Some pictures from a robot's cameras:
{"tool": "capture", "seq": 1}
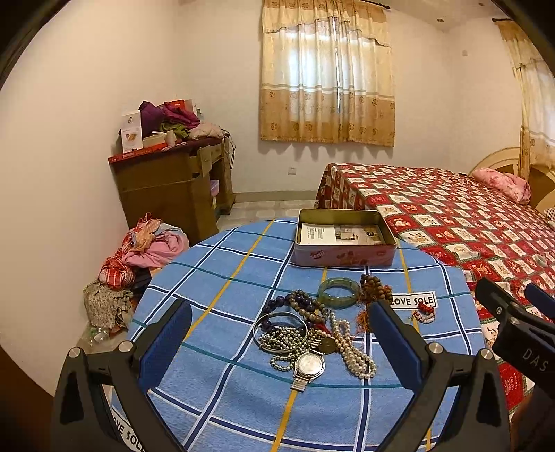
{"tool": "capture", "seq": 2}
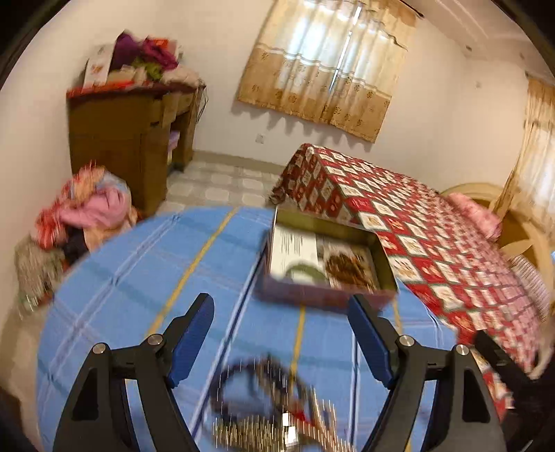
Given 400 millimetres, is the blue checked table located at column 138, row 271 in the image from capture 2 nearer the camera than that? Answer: yes
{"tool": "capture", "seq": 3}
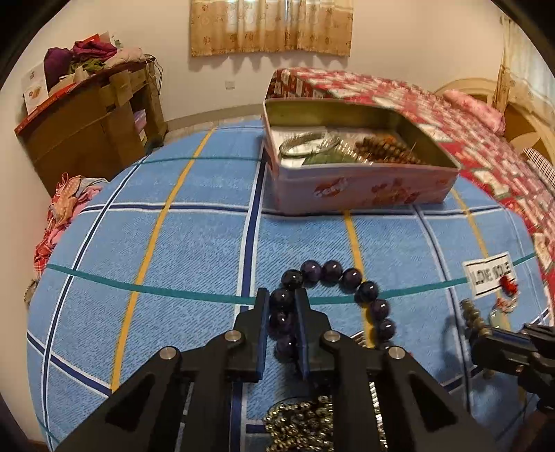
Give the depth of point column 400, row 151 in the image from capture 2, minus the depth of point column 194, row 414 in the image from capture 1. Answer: 1929 millimetres
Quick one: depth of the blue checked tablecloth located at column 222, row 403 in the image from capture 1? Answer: 170 millimetres
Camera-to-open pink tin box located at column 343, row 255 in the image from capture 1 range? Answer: 376 millimetres
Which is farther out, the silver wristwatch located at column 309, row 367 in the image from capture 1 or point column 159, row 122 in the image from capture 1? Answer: point column 159, row 122 in the image from capture 1
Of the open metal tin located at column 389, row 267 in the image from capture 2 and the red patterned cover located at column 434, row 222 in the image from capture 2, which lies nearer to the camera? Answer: the open metal tin
